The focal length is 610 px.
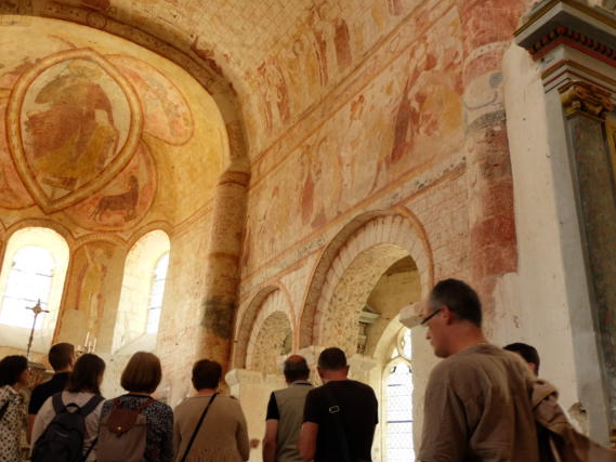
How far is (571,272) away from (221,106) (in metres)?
10.2

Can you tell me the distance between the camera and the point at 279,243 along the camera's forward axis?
11.1m

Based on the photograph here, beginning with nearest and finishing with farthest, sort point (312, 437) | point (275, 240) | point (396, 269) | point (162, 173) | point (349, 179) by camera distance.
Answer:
1. point (312, 437)
2. point (349, 179)
3. point (275, 240)
4. point (396, 269)
5. point (162, 173)

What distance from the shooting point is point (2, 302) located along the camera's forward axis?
15.3 meters

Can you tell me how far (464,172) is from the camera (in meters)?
6.89

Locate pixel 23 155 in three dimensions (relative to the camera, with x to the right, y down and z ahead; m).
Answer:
(-7.42, -1.97, 15.96)

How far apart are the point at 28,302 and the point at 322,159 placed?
373 inches

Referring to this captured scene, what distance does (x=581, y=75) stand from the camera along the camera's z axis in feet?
16.3

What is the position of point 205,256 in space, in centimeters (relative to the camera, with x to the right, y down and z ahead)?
(-237, 60, 1414)

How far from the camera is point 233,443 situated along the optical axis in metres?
3.51

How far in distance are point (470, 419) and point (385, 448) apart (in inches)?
442

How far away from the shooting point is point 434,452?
5.49 feet

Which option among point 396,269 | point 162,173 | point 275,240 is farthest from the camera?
point 162,173

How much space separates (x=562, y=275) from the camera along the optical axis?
454cm

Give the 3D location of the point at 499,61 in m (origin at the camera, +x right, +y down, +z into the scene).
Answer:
(1.97, -1.74, 6.33)

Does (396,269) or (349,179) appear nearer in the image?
(349,179)

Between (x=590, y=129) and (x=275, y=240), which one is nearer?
(x=590, y=129)

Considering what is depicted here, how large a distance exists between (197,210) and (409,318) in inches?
358

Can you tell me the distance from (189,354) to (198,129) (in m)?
5.40

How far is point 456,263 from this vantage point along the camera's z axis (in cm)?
669

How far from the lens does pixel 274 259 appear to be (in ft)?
36.8

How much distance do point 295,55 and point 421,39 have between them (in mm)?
3708

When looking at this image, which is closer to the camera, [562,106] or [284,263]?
[562,106]
